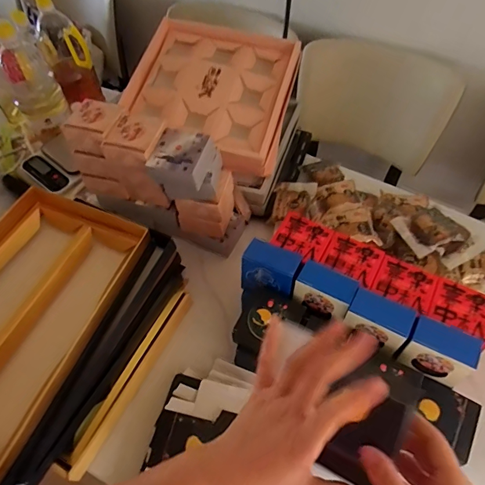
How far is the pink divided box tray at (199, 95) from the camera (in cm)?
89.0
